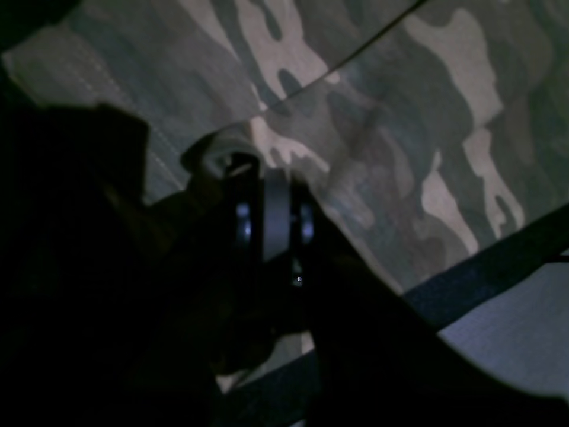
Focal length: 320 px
Can you tell if the spot at pixel (433, 201) is more than 7.6 in away from the camera? Answer yes or no.

No

Can you see whether the spot at pixel (3, 23) or the spot at pixel (526, 106) is farther from the camera?

The spot at pixel (526, 106)

Depth estimate for the spot at pixel (310, 123), please.

5.0 in

Determine whether the spot at pixel (276, 408) is located at a distance greater than 2.5 in from the camera. Answer yes or no.

Yes

Estimate the distance from the camera to the spot at pixel (462, 82).

5.3 in

distance from camera to the spot at pixel (383, 19)?

5.0 in

Judging from the image, how far is the spot at pixel (3, 23) from the spot at pixel (310, 123)?

4.4 in

How far from the spot at pixel (462, 82) is the spot at pixel (433, 201)?

1.9 in

